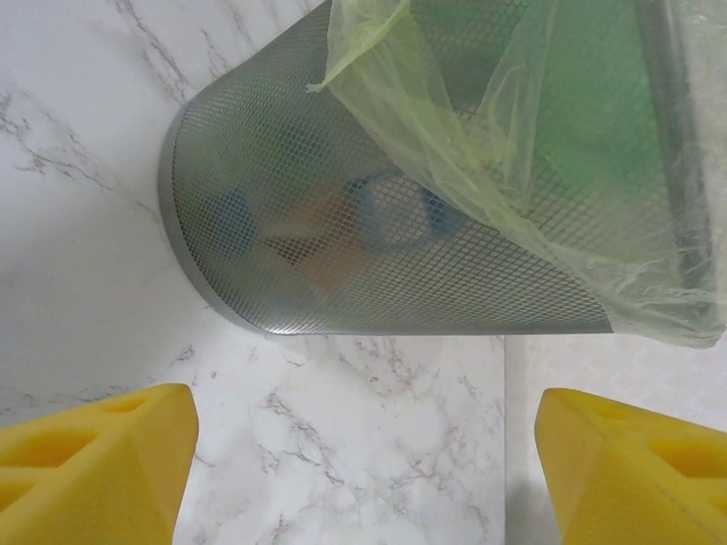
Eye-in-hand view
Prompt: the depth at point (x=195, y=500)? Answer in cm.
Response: 29

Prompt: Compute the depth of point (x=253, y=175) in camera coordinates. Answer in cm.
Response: 24

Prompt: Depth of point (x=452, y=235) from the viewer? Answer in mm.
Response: 191

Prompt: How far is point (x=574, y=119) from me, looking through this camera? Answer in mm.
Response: 137

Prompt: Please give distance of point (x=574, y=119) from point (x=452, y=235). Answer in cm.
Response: 7

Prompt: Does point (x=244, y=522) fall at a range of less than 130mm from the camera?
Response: No.

